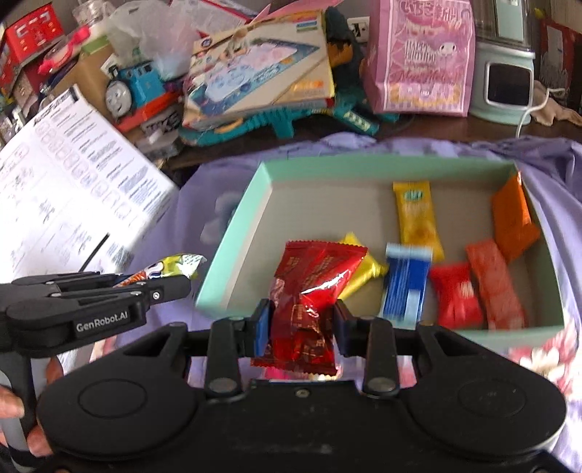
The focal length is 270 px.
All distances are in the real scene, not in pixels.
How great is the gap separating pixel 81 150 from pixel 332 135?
0.597 m

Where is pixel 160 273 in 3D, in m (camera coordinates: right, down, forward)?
(-0.110, 0.026, 0.188)

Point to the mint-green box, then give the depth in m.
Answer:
(232, 262), 0.339 m

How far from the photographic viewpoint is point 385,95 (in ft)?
1.378

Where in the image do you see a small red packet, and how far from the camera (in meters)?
[454,295], 0.238 meters

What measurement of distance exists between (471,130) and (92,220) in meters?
0.809

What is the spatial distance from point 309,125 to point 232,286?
1.204 feet

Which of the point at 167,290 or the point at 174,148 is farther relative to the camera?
the point at 174,148

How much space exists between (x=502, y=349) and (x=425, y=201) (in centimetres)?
20.9

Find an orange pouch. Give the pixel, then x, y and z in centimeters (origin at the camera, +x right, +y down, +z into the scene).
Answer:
(513,222), at (24.0, -2.0, 23.8)

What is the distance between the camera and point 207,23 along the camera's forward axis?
0.551 m

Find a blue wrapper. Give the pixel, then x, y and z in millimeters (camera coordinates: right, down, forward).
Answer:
[405, 282], at (108, 44, 264)

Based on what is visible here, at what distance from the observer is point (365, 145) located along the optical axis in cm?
44.8

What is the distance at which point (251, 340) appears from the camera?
9.8 cm

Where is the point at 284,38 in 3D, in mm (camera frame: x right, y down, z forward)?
(-34, -406, 433)

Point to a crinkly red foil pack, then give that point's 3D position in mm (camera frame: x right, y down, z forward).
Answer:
[309, 287], at (4, 24, 131)

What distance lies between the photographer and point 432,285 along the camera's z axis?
0.879 ft

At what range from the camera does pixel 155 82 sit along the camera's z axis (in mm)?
527

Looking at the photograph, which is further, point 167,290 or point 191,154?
point 191,154

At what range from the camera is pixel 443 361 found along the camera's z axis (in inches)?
2.37

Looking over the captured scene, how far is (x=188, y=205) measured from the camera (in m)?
0.478

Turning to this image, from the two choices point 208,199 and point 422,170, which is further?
point 208,199

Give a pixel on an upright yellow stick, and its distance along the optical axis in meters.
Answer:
(418, 218), 0.313 meters
